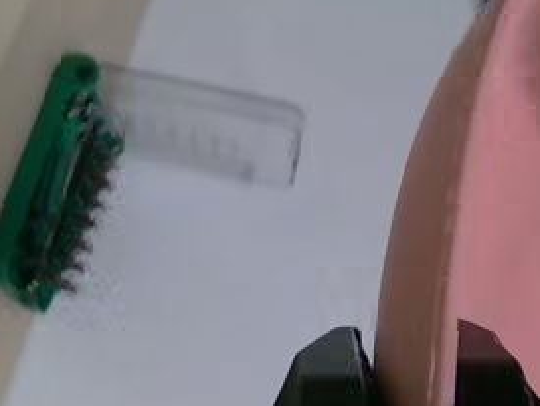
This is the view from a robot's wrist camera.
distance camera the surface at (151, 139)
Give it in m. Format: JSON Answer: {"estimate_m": 0.588}
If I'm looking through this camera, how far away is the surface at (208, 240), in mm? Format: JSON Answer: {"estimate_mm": 599}
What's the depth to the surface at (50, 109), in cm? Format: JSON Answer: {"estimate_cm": 49.4}
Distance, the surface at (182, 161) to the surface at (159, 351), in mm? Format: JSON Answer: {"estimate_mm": 145}
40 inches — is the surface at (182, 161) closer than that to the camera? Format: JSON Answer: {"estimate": true}
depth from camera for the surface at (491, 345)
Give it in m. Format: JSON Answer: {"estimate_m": 0.076}
